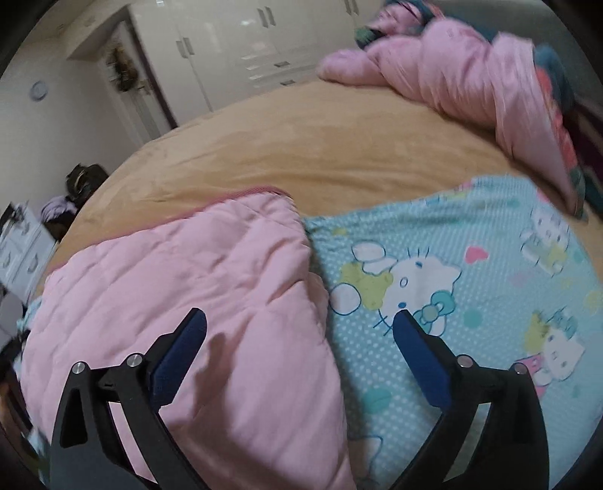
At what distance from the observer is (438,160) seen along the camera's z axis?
0.29 m

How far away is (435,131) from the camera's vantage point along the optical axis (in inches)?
14.39

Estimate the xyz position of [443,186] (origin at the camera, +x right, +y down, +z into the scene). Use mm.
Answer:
(185, -79, 249)

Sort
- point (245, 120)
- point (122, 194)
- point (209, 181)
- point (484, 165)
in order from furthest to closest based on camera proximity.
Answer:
1. point (245, 120)
2. point (122, 194)
3. point (209, 181)
4. point (484, 165)

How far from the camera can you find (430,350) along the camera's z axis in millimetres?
71

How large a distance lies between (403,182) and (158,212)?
42.8 centimetres

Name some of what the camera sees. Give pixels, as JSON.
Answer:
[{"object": "quilt", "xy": [170, 283]}, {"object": "bundled pink cover", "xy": [452, 75]}]

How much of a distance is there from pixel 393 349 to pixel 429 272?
0.251ft

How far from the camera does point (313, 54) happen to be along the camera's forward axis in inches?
62.00

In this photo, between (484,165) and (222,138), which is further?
(222,138)

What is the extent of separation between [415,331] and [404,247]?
135 mm

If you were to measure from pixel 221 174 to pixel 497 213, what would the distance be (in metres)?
0.46

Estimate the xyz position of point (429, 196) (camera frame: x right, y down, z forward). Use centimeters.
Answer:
(15.4, -6.1, 24.0)

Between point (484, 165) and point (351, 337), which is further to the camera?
point (484, 165)

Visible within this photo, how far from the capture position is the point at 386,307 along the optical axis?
0.17 metres

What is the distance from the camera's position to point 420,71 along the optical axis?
0.39 m

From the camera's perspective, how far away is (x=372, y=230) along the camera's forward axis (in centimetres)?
22.9

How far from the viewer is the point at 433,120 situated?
40.5 centimetres
